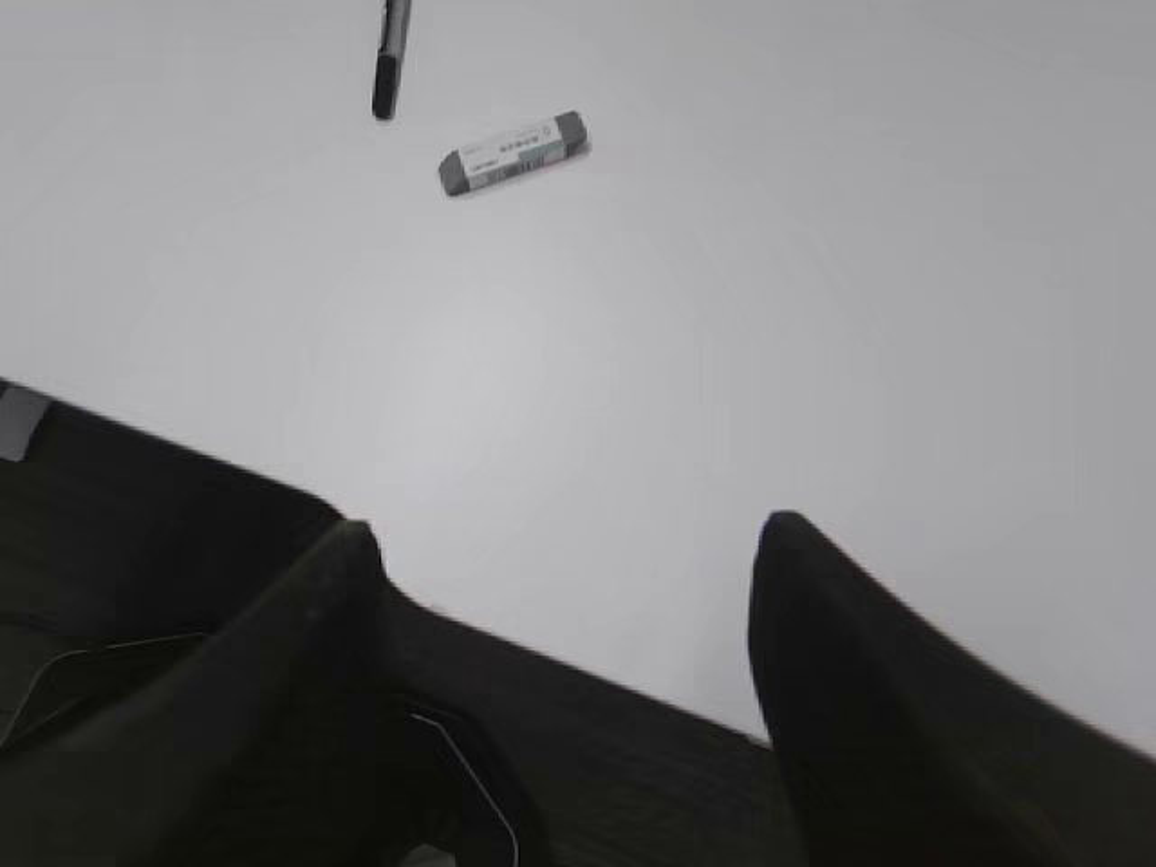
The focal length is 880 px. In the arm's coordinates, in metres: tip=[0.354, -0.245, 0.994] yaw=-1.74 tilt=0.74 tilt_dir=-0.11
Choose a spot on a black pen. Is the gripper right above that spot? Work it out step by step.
Black pen: pixel (387, 89)
Where the gripper would land: (598, 649)
Gap right in the image ≈ -0.087 m
Gap up in the image ≈ 0.239 m
Image right, in the arm's axes = (cos(yaw), sin(yaw)) = (cos(-1.74), sin(-1.74)) = (-0.168, -0.986)
Image up, in the arm's axes = (-sin(yaw), cos(yaw)) = (0.986, -0.168)
Move = gap right · image right + gap up · image up = -0.087 · (-0.168, -0.986) + 0.239 · (0.986, -0.168) = (0.250, 0.046) m
Target = tip + move = (0.354, -0.245) + (0.250, 0.046) = (0.604, -0.199) m
Distance to move = √(0.250² + 0.046²) = 0.254 m
Lined up (within 0.02 m)? 0.254 ≥ 0.02, so no
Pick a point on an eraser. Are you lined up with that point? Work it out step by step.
Eraser: pixel (483, 163)
Where the gripper would land: (598, 649)
Gap right in the image ≈ -0.044 m
Gap up in the image ≈ 0.196 m
Image right, in the arm's axes = (cos(yaw), sin(yaw)) = (cos(-1.74), sin(-1.74)) = (-0.168, -0.986)
Image up, in the arm's axes = (-sin(yaw), cos(yaw)) = (0.986, -0.168)
Move = gap right · image right + gap up · image up = -0.044 · (-0.168, -0.986) + 0.196 · (0.986, -0.168) = (0.201, 0.010) m
Target = tip + move = (0.354, -0.245) + (0.201, 0.010) = (0.555, -0.235) m
Distance to move = √(0.201² + 0.010²) = 0.201 m
Lined up (within 0.02 m)? 0.201 ≥ 0.02, so no
